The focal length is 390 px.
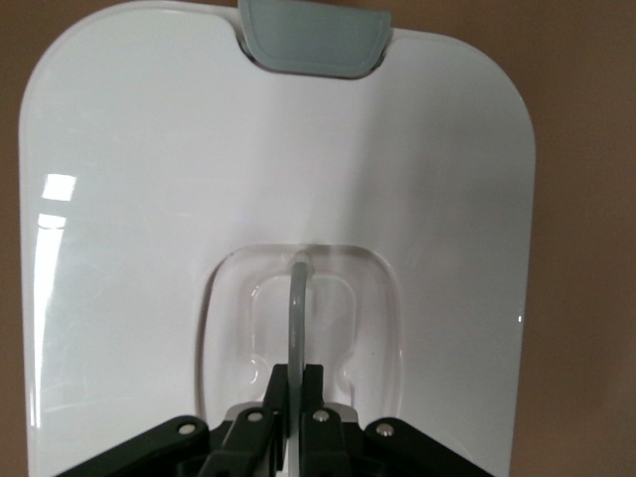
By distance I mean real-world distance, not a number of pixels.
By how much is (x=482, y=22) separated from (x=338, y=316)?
0.259 metres

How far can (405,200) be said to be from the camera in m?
0.239

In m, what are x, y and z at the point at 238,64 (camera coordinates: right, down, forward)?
(-0.045, -0.097, 0.208)

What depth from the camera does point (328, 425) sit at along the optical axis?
113mm

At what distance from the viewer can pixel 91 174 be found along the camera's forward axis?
202 millimetres

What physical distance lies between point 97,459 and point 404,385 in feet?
0.631

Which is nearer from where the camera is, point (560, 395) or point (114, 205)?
point (114, 205)

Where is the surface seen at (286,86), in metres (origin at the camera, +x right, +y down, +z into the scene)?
(-0.019, -0.087, 0.215)

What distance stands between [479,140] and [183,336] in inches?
8.57

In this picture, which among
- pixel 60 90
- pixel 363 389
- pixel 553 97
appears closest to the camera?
pixel 60 90

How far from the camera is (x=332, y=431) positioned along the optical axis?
11.1 centimetres

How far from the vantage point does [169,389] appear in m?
0.214

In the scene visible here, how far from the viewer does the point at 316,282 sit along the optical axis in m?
0.235

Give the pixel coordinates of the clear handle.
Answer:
[297, 317]

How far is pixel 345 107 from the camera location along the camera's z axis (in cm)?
22.2

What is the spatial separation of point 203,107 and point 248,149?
3.2 cm

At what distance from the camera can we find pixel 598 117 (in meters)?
0.324

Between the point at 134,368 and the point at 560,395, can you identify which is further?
the point at 560,395
